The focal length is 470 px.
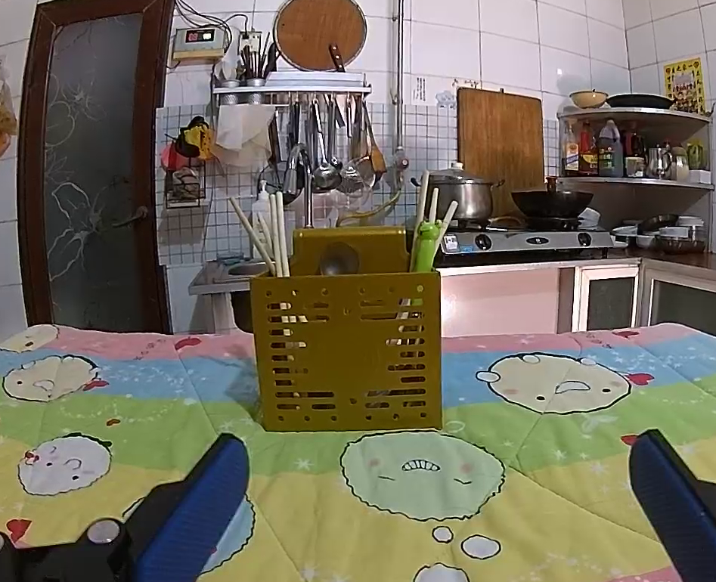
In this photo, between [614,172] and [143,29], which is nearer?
[143,29]

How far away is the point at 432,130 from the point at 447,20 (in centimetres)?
52.8

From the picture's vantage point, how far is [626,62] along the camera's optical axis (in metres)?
2.02

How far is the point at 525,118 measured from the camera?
1902mm

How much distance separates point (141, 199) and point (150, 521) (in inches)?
69.97

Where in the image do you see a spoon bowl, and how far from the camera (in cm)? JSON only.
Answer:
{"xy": [338, 258], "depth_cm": 43.2}

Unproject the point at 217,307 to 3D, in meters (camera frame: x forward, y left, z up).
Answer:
(1.279, 0.400, -0.044)

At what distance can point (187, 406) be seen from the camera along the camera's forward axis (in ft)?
1.38

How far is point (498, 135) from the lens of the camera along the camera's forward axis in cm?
188.1

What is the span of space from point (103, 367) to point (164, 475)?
283 millimetres

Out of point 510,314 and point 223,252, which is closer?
point 510,314

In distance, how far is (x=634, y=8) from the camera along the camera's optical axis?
6.160 feet

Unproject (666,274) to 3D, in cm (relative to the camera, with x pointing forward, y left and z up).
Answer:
(137.4, -107.0, 6.2)

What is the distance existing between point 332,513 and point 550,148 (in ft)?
6.88

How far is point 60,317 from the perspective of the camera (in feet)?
5.32

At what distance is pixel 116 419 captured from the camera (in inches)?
15.43

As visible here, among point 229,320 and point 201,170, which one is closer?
point 229,320

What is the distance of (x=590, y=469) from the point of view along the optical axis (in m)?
0.27
